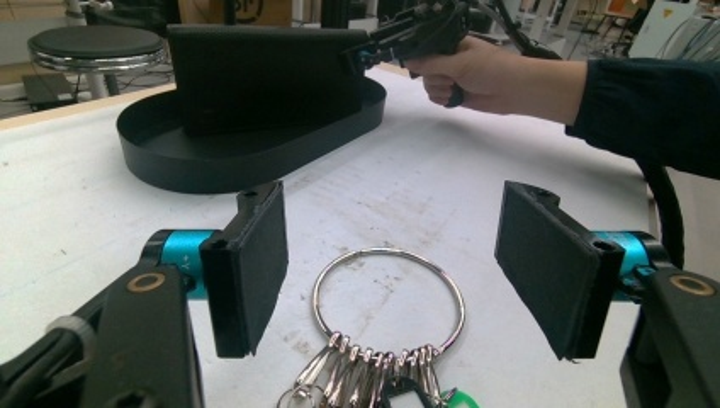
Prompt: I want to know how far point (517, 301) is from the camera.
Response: 9.0 inches

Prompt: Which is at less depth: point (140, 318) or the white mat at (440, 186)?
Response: point (140, 318)

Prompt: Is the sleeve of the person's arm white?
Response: No, it's dark.

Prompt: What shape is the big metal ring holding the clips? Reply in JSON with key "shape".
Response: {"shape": "circle"}

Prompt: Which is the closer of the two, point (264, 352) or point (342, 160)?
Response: point (264, 352)

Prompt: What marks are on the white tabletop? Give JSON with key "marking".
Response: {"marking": "brownish smudges and scuffs"}

